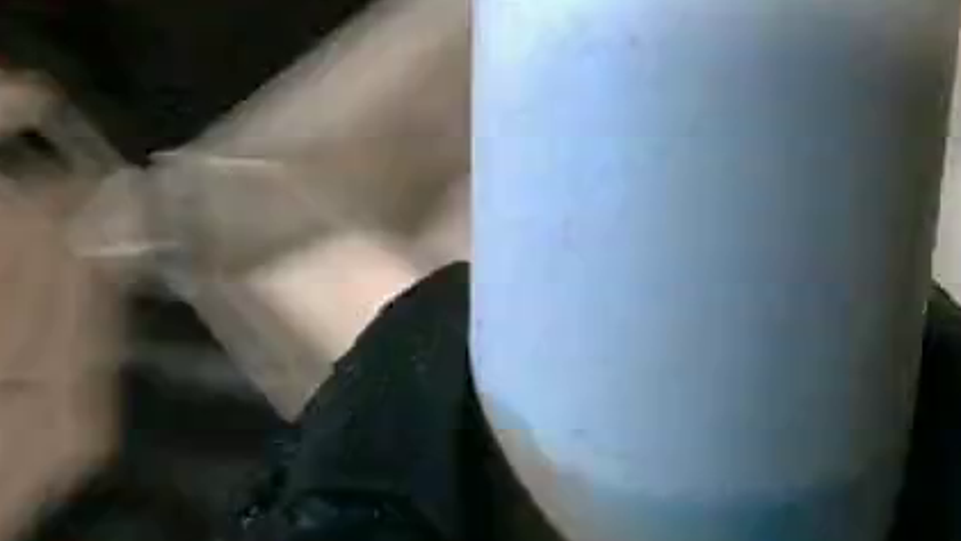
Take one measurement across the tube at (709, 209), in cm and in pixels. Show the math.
Real span ≈ 3.8 cm
Edge pixels: (472, 206), (933, 212)
Span in pixels = √((933 - 472)² + (212 - 206)²) = 461 px
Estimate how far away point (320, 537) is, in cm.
6.3
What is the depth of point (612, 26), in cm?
6.4
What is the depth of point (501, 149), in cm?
7.2
